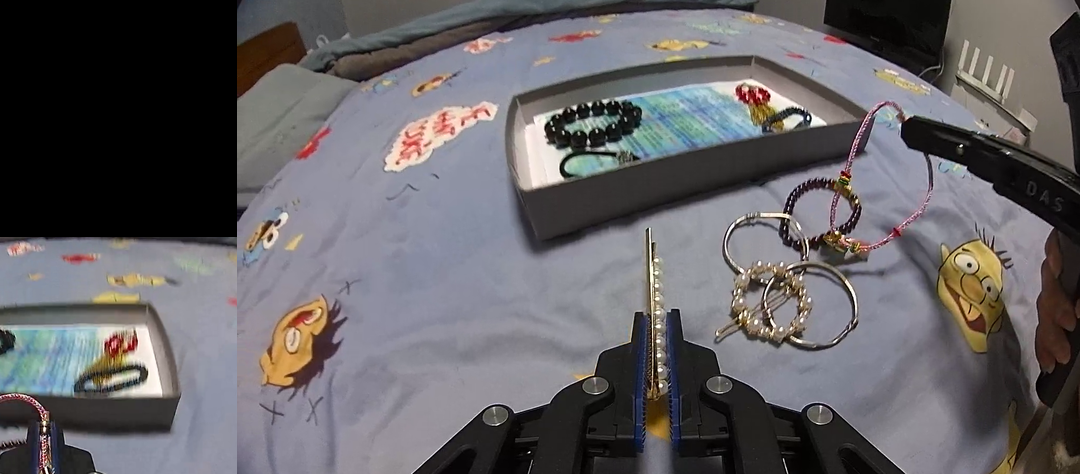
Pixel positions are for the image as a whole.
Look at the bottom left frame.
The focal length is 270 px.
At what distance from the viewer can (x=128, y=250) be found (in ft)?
2.876

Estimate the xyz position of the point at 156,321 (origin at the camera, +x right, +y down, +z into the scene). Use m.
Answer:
(0.047, -0.041, 0.324)

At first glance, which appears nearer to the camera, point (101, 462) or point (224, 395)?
point (101, 462)

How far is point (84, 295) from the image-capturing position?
1.595ft

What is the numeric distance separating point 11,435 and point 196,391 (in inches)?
7.00

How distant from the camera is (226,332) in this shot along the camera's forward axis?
1.212 ft

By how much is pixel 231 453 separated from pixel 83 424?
0.126 metres

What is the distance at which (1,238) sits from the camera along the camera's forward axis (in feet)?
3.466

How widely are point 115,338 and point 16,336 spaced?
13.5 cm

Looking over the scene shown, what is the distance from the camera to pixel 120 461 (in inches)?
7.30

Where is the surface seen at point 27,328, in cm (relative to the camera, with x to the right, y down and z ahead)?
(-12.9, -4.0, 36.5)

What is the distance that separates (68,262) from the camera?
28.46 inches

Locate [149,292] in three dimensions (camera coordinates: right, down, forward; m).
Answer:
(0.064, -0.119, 0.505)

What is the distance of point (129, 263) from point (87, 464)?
679mm

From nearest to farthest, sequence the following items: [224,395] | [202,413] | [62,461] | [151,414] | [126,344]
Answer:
[62,461] < [151,414] < [202,413] < [224,395] < [126,344]

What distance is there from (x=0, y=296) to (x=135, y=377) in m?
0.365

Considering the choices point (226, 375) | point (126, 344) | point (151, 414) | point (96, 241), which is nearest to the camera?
point (151, 414)

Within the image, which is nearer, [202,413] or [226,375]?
[202,413]

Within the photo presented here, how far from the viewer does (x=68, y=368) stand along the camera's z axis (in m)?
0.286

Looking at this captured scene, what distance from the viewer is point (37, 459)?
0.090 meters

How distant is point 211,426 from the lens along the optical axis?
217mm

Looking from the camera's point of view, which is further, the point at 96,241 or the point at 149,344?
the point at 96,241

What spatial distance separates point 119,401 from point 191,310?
0.285m
